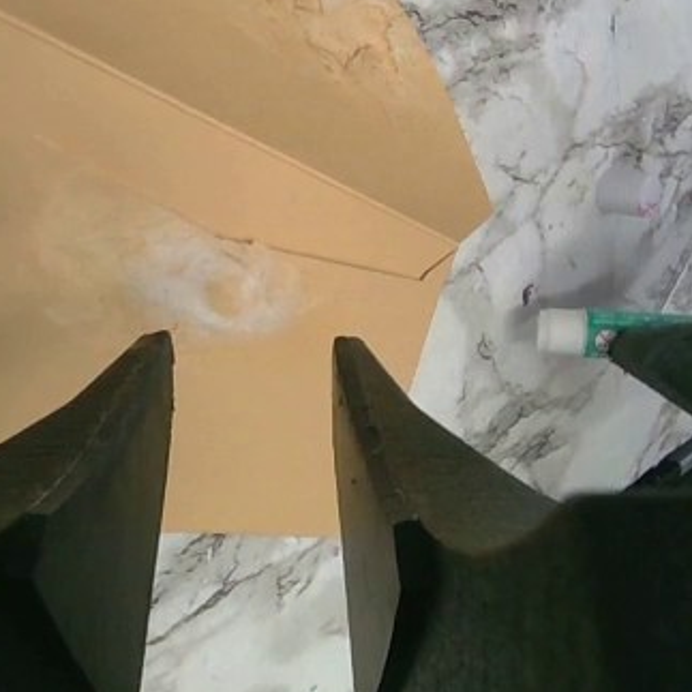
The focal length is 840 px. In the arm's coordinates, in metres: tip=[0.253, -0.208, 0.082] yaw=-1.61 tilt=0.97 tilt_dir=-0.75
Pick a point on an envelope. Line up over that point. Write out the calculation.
Envelope: pixel (61, 121)
Where the gripper would land: (62, 288)
Gap right in the image: about 0.001 m
Gap up in the image: about 0.039 m
Image right, in the arm's axes = (cos(yaw), sin(yaw)) = (cos(-1.61), sin(-1.61)) = (-0.039, -0.999)
Image up, in the arm's axes = (-sin(yaw), cos(yaw)) = (0.999, -0.039)
Move = gap right * image right + gap up * image up = 0.001 * (-0.039, -0.999) + 0.039 * (0.999, -0.039) = (0.039, -0.003) m
New position = tip + move = (0.253, -0.208) + (0.039, -0.003) = (0.292, -0.211) m
Distance to move = sqrt(0.039^2 + (-0.003)^2) = 0.039 m
Lined up before the move (within 0.02 m)? 0.039 >= 0.02, so no
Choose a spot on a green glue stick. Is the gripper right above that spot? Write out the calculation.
Green glue stick: pixel (566, 333)
Where the gripper would land: (62, 288)
Gap right in the image: about 0.212 m
Gap up in the image: about -0.052 m
Image right, in the arm's axes = (cos(yaw), sin(yaw)) = (cos(-1.61), sin(-1.61)) = (-0.039, -0.999)
Image up, in the arm's axes = (-sin(yaw), cos(yaw)) = (0.999, -0.039)
Move = gap right * image right + gap up * image up = 0.212 * (-0.039, -0.999) + (-0.052) * (0.999, -0.039) = (-0.060, -0.210) m
New position = tip + move = (0.253, -0.208) + (-0.060, -0.210) = (0.193, -0.418) m
Distance to move = sqrt((-0.060)^2 + (-0.210)^2) = 0.218 m
Lined up (within 0.02 m)? 0.218 >= 0.02, so no
